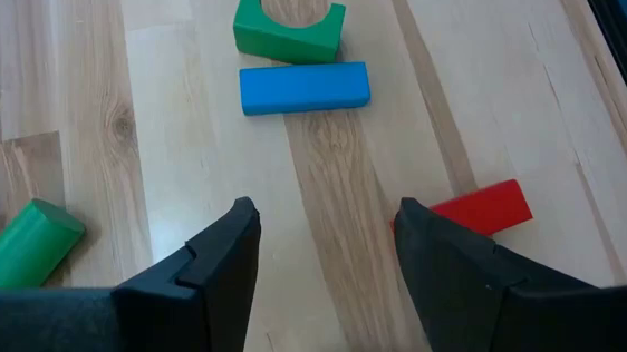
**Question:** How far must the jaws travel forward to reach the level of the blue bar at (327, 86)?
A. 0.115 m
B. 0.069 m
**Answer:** A.

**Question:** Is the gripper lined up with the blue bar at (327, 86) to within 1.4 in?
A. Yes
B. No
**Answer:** A.

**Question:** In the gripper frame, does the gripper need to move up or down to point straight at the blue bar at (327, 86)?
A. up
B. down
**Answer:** A.

